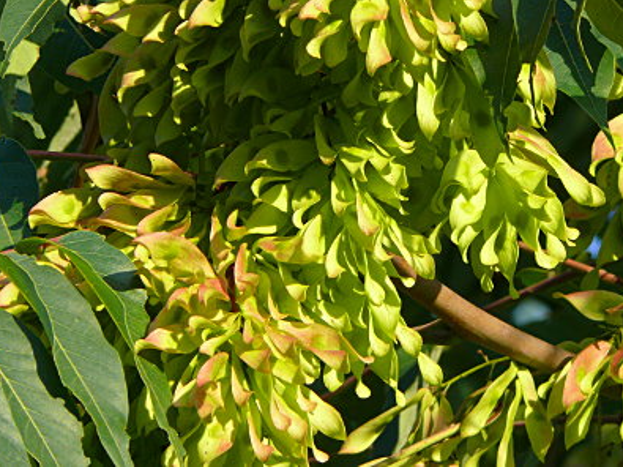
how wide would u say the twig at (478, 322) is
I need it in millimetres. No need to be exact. 14mm
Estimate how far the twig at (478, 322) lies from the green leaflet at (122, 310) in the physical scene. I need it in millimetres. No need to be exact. 186mm
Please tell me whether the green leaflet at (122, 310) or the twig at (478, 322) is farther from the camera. The twig
